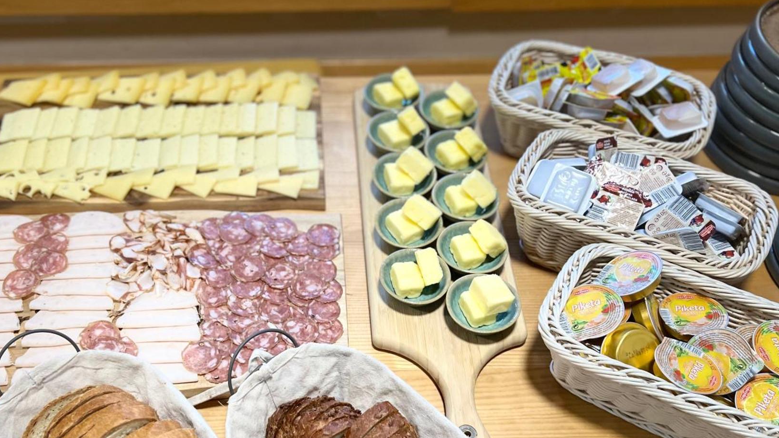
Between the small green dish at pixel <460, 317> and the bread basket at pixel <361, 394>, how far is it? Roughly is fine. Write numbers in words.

seventeen centimetres

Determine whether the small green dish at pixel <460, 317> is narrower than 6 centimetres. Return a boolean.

false

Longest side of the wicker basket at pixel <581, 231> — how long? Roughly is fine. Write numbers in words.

twenty-eight centimetres

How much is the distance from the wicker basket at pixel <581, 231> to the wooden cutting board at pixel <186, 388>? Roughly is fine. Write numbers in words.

forty-three centimetres

